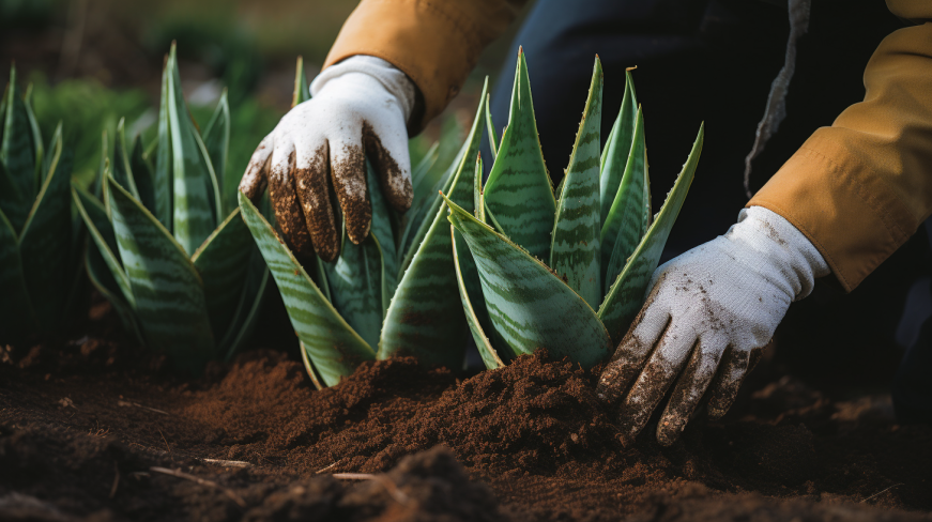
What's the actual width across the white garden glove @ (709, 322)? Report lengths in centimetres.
Around 10.8 cm across.
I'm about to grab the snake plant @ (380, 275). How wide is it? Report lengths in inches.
9.6 in
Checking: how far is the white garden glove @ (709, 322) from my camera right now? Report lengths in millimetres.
Close to 627 mm.
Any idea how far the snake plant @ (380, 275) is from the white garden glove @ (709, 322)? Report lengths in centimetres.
The distance is about 30.2 cm.
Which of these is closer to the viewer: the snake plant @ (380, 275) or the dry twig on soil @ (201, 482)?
the dry twig on soil
